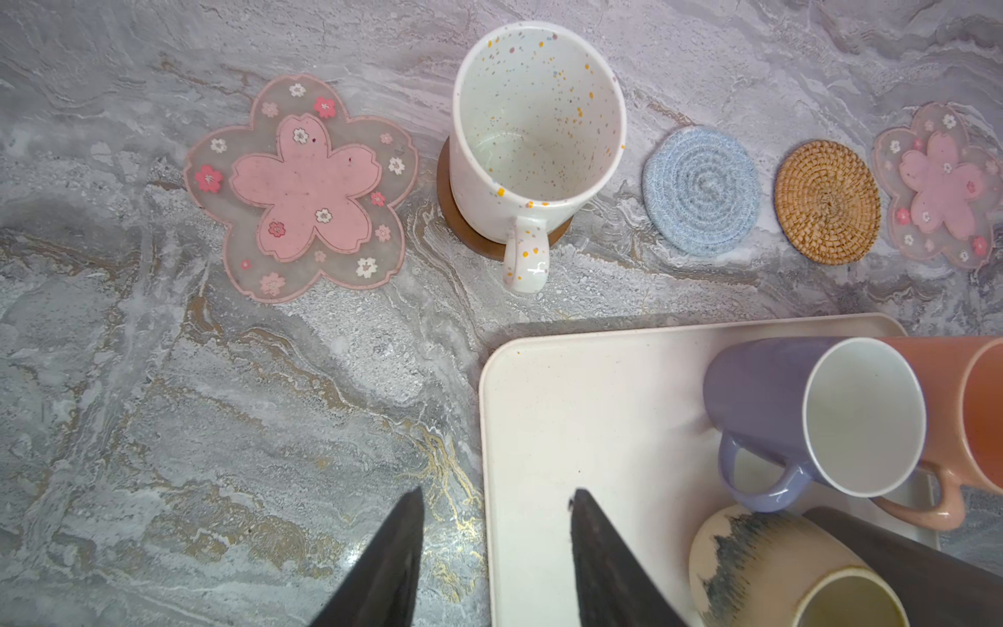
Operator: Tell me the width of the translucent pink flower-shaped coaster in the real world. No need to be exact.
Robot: approximately 6 inches
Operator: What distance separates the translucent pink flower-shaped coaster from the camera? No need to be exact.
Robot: approximately 10 inches
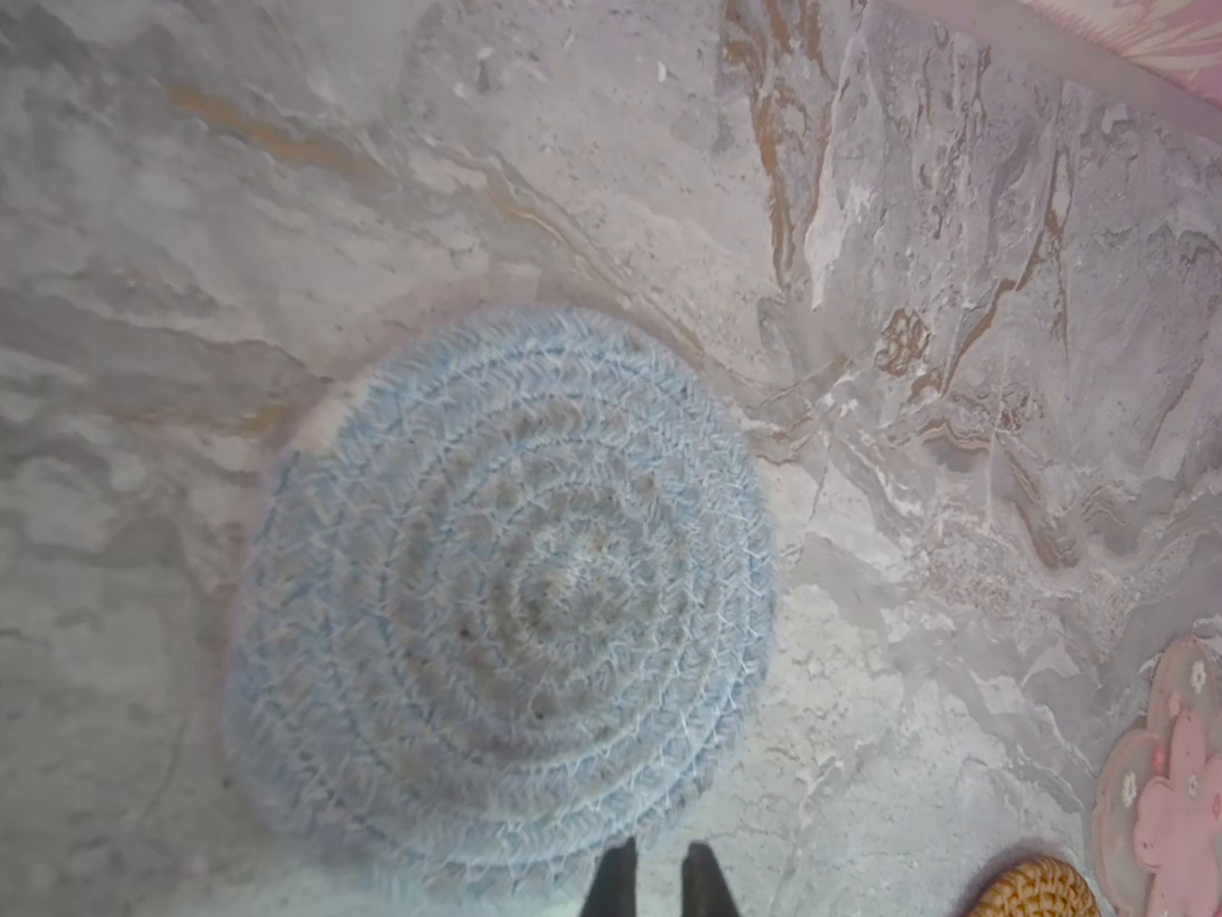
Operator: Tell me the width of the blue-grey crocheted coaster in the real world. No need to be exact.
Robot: approximately 4 inches
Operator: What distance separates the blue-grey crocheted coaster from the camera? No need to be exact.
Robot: approximately 4 inches
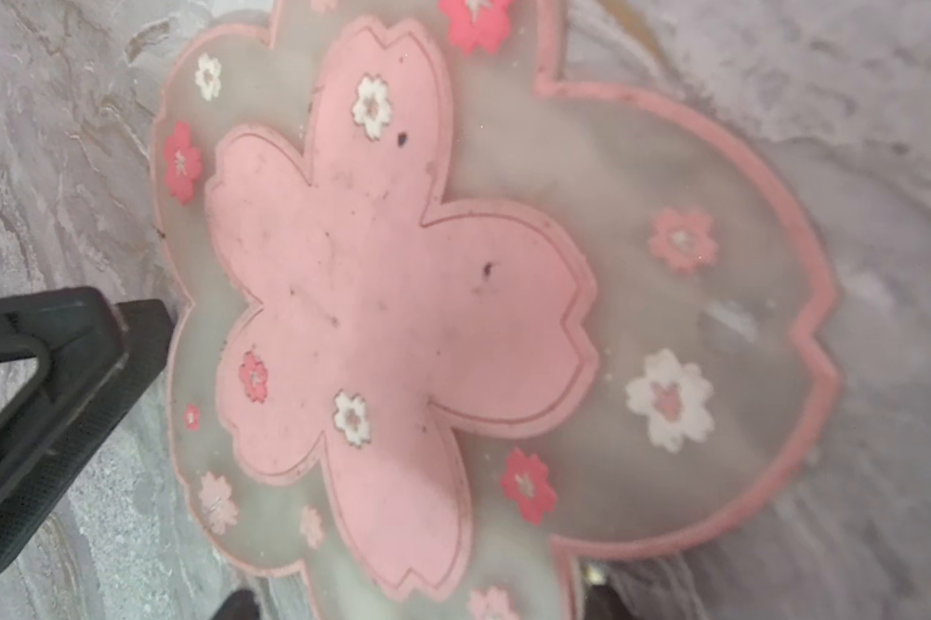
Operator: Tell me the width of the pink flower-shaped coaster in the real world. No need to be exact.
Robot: approximately 6 inches
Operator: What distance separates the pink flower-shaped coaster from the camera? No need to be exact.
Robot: approximately 5 inches
